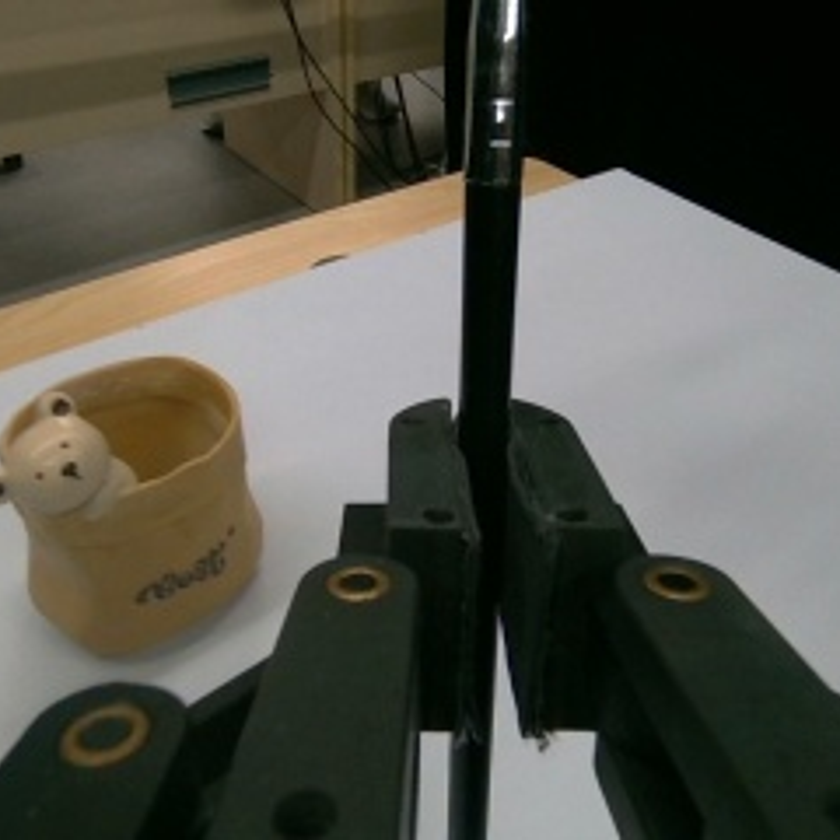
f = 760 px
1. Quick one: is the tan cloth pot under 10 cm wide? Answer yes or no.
yes
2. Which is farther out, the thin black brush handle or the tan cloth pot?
the tan cloth pot
